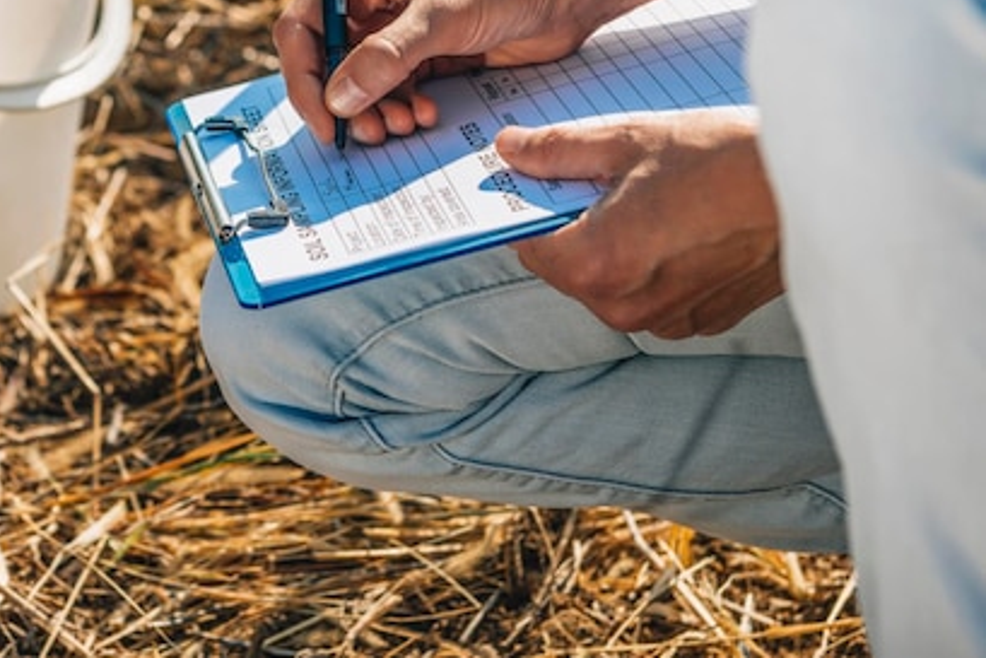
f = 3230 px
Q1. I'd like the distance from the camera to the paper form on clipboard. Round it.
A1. roughly 148 cm

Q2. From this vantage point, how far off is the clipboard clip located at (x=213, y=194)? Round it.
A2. roughly 150 cm

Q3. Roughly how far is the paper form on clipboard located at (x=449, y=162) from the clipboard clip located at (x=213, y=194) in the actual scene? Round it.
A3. roughly 11 cm

